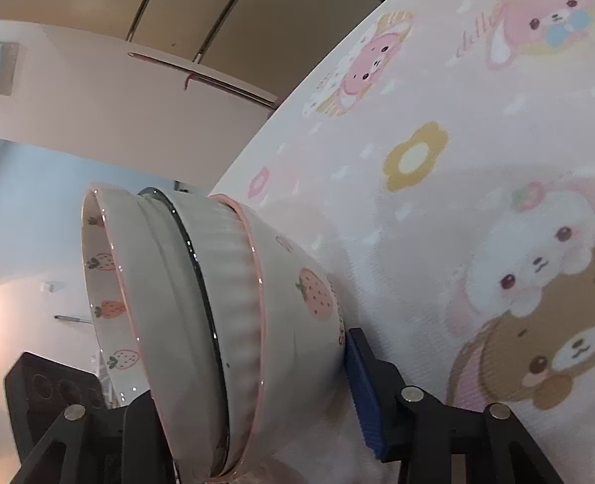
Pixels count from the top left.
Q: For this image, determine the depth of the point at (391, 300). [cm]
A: 11.0 cm
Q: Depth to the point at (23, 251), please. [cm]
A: 184.6 cm
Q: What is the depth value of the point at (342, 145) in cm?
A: 15.3 cm
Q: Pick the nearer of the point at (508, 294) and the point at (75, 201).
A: the point at (508, 294)
